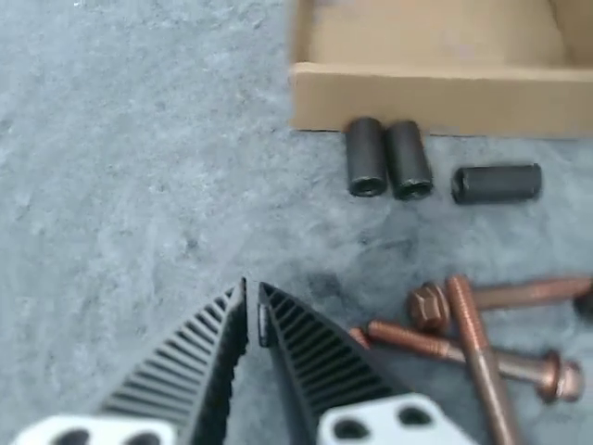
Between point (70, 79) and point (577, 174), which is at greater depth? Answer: Point (70, 79)
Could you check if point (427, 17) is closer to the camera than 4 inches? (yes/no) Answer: No
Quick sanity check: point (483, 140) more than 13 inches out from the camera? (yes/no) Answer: No
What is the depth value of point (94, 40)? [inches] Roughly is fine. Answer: 9 inches
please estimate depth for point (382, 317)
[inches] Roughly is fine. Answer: 6 inches
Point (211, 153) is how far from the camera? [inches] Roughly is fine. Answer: 8 inches
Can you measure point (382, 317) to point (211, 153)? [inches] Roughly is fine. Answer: 4 inches
